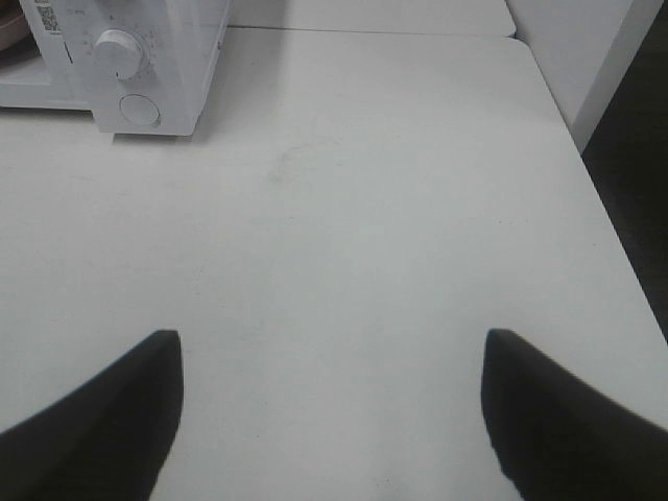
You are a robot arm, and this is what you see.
<question>Of the spot at (665,427) and the spot at (645,117), which sits deeper in the scene?</question>
<answer>the spot at (645,117)</answer>
<question>distance from camera to the spot at (611,307) in mm?</question>
<answer>roughly 418 millimetres</answer>
<question>Depth of the spot at (122,55) from the viewer in mm?</question>
<answer>roughly 433 millimetres</answer>
<question>I'd like to know how much farther the spot at (55,80) is than the spot at (197,315) from where the camera is. (Unit: mm)</question>
<answer>roughly 72 millimetres</answer>
